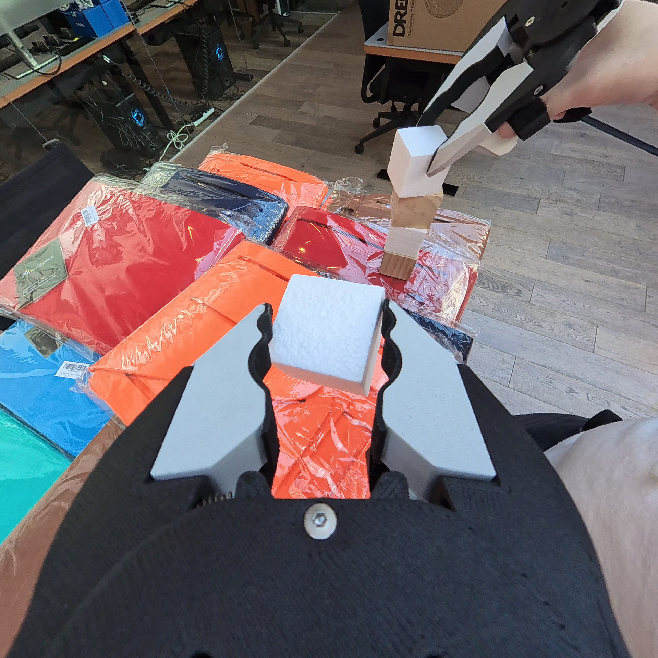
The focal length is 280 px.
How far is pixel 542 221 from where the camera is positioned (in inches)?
66.02

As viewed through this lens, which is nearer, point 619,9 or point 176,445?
point 176,445

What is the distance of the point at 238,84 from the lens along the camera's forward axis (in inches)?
115.10

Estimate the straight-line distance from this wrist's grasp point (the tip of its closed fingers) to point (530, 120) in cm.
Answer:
24.6

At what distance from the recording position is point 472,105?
0.288 m

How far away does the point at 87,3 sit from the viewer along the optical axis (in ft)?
5.584

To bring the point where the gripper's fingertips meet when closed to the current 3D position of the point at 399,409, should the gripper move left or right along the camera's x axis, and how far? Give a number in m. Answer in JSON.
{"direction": "right", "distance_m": 0.020}

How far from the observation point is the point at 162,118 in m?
2.522

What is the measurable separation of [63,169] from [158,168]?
1.055ft

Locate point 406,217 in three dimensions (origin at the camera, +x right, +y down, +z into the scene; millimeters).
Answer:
(99, -143, 353)

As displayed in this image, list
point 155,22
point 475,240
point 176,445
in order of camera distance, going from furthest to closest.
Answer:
point 155,22 → point 475,240 → point 176,445

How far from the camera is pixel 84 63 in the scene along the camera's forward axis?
1776 mm

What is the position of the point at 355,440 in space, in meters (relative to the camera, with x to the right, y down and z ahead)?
(0.025, 0.104, 0.259)

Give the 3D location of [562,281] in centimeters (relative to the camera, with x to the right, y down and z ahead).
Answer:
(124.7, -25.2, 147.6)

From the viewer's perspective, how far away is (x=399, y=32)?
4.264ft

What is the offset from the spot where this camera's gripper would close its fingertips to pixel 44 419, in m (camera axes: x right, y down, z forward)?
(-0.409, 0.144, 0.244)

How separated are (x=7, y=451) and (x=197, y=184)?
20.85 inches

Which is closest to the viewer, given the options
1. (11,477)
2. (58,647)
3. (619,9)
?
(58,647)

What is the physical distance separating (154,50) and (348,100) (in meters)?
2.605

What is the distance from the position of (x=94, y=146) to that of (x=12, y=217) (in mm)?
2722

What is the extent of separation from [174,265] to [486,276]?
159.0 cm

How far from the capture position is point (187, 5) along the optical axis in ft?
6.824

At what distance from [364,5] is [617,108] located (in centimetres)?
209.4

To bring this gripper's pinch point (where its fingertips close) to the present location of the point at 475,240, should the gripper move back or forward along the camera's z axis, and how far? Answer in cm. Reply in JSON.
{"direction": "forward", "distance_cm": 37.7}

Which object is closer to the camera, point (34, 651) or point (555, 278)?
point (34, 651)

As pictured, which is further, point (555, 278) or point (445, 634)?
point (555, 278)

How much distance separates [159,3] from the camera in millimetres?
2076
